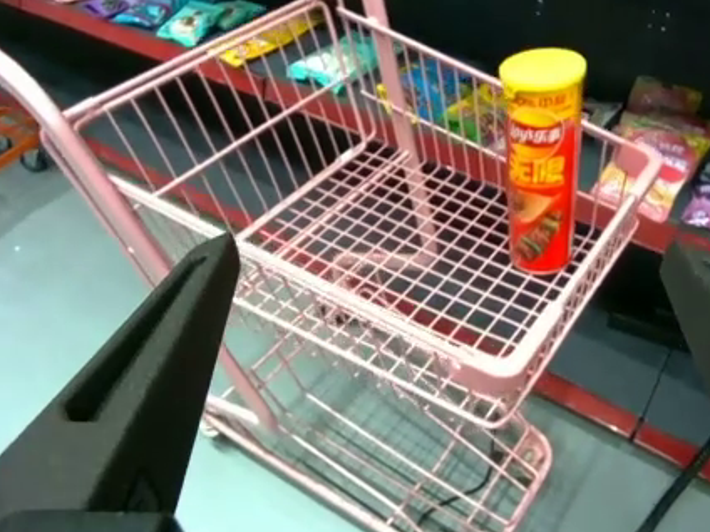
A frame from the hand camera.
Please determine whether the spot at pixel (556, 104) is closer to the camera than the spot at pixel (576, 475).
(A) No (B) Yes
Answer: (B) Yes
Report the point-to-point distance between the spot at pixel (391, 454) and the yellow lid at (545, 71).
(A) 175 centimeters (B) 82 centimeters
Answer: (B) 82 centimeters
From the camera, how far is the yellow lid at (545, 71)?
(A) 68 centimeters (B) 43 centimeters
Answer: (B) 43 centimeters
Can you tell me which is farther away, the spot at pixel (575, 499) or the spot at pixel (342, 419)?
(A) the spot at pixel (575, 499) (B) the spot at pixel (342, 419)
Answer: (B) the spot at pixel (342, 419)
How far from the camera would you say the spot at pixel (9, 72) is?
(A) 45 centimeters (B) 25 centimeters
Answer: (A) 45 centimeters
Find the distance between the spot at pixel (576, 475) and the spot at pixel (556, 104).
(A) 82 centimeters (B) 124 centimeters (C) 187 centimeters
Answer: (A) 82 centimeters
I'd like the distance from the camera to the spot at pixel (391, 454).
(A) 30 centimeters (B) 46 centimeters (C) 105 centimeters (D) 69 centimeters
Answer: (C) 105 centimeters
